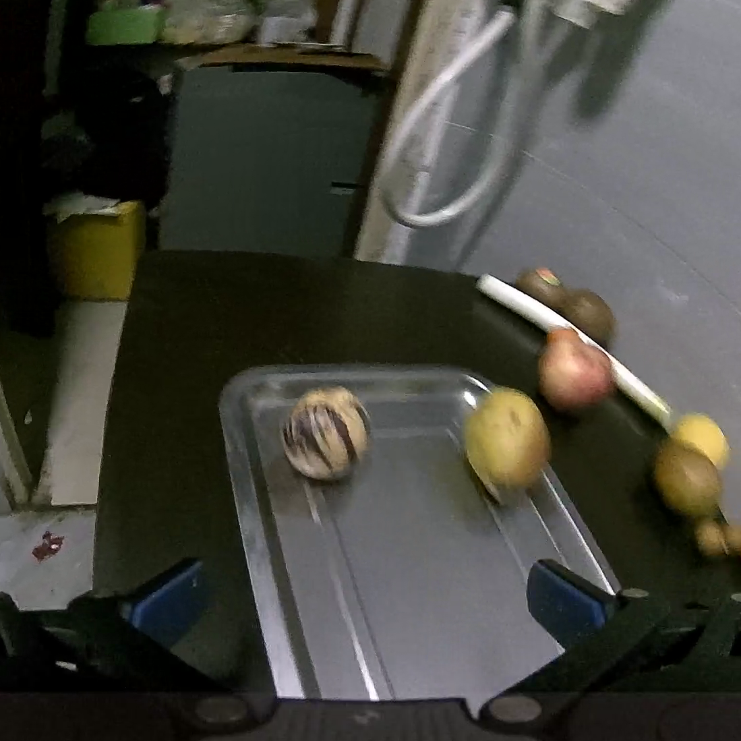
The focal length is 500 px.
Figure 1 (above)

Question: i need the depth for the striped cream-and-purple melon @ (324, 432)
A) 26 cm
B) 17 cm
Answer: A) 26 cm

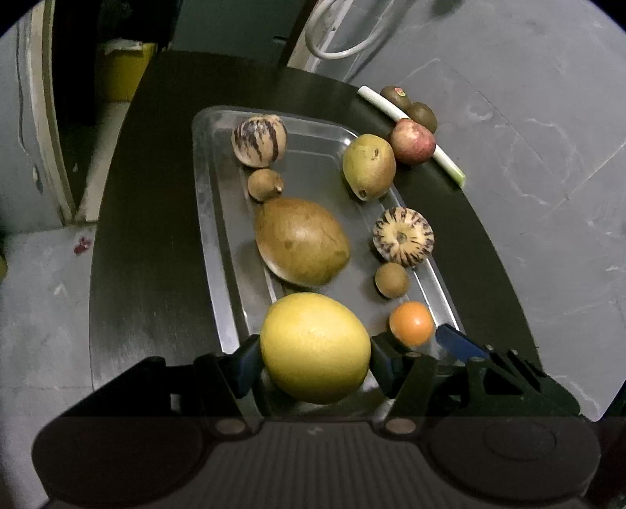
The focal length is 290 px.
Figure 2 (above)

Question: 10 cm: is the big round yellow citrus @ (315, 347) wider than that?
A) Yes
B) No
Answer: B) No

